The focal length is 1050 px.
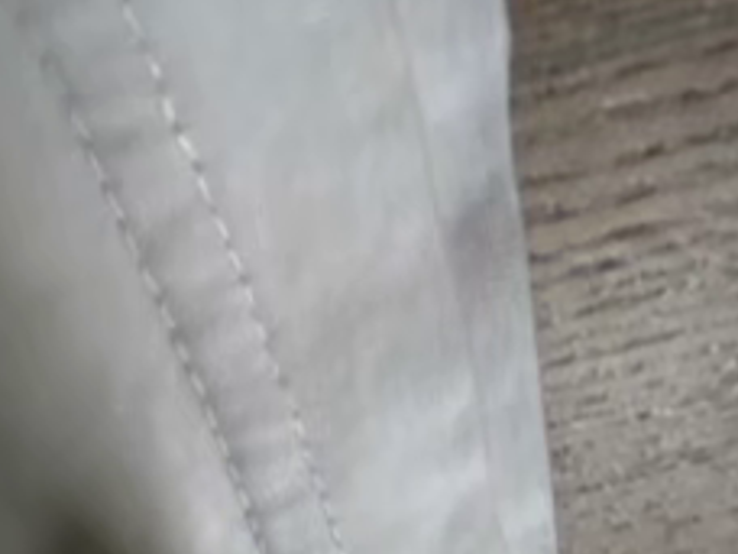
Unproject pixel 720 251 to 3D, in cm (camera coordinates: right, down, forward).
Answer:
(2.6, -0.2, 8.9)

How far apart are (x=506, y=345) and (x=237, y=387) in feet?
0.070

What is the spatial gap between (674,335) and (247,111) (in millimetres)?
40

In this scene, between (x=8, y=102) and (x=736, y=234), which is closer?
(x=8, y=102)

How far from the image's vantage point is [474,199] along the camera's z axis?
0.081m

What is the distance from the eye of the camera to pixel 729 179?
87mm

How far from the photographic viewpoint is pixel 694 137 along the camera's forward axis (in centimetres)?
8.4

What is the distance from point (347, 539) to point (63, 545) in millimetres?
24

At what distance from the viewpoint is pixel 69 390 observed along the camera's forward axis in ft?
0.259

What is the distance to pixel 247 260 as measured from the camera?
7.8 centimetres

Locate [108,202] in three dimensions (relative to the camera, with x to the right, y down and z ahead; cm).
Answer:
(-1.8, -0.5, 7.4)

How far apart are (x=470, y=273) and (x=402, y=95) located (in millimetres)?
15

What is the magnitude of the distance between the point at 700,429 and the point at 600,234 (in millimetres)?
22

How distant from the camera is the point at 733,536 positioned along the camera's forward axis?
0.337 feet

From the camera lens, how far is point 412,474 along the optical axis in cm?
9.0

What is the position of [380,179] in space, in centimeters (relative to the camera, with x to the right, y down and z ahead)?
(0.0, -0.7, 7.9)

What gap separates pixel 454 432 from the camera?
0.294 feet

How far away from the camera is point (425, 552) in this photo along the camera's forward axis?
0.094 m
